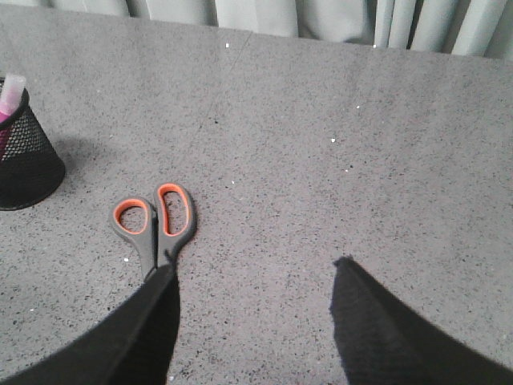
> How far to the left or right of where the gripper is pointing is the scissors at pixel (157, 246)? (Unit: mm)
For the fingers to line up with the scissors at pixel (157, 246), the hand should shift 89 millimetres to the left.
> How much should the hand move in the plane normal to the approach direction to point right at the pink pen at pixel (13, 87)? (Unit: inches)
Aligning the claw with the pink pen at pixel (13, 87) in the end effector's frame takes 8.7 inches to the left and 1.0 inches up.
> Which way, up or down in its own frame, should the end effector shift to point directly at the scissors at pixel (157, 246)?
To aim directly at the scissors at pixel (157, 246), the end effector must shift, in its own frame, down.
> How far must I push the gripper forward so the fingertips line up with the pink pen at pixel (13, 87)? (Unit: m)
In the pointing direction, the distance still to close between the jaws and the pink pen at pixel (13, 87) is 0.272 metres.
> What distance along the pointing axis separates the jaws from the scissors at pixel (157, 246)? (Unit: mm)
The approach-axis offset between the TCP and the scissors at pixel (157, 246) is 214 millimetres.
